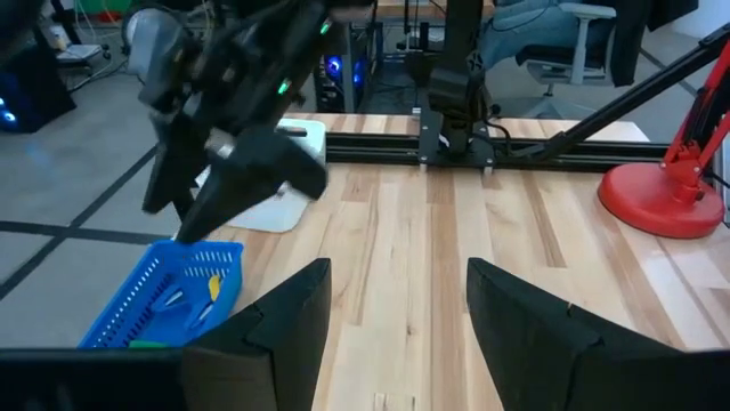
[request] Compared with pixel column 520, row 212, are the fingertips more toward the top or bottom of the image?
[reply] bottom
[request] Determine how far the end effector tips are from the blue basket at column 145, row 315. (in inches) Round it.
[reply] 16 in
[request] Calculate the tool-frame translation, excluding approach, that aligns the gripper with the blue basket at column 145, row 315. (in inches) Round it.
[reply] left by 10 in, then down by 8 in
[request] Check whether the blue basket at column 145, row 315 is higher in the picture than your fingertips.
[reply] no
